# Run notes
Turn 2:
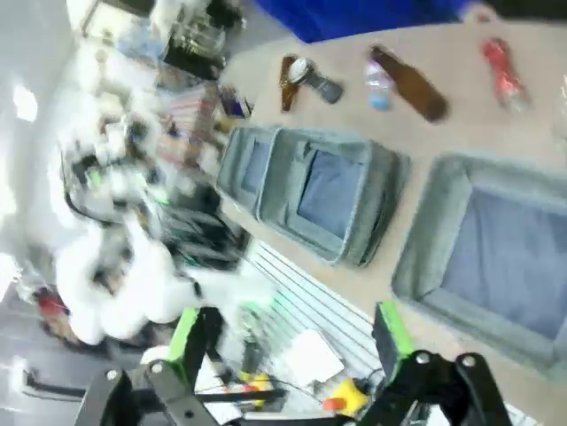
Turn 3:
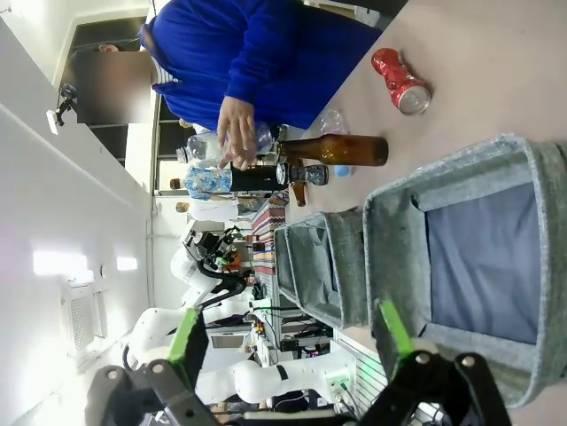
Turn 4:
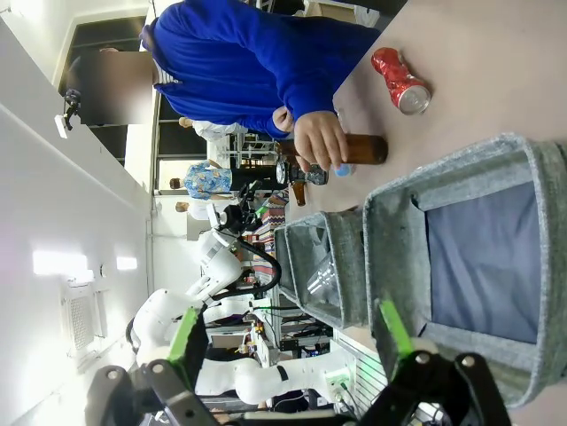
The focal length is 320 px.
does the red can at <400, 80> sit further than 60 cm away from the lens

no

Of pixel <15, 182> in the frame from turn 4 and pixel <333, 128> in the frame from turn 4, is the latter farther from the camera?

no

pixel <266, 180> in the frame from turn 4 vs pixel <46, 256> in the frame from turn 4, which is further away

pixel <266, 180> in the frame from turn 4

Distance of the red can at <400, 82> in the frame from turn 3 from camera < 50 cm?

yes

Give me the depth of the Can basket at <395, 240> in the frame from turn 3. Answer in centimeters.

45.4 cm

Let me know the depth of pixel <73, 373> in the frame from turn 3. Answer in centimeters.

215.2 cm

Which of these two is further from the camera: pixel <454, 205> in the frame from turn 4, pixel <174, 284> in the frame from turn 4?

pixel <174, 284> in the frame from turn 4

